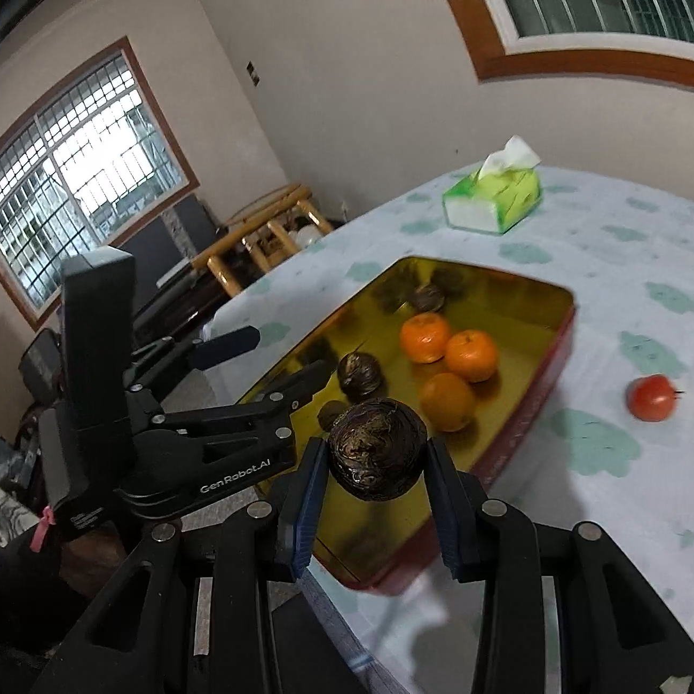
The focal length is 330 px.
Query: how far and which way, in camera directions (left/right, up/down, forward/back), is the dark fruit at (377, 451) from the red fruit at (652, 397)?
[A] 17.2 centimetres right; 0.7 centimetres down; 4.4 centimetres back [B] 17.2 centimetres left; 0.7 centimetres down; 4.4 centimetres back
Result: [B] 17.2 centimetres left; 0.7 centimetres down; 4.4 centimetres back
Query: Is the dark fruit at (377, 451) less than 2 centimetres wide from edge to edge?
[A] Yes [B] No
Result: [B] No
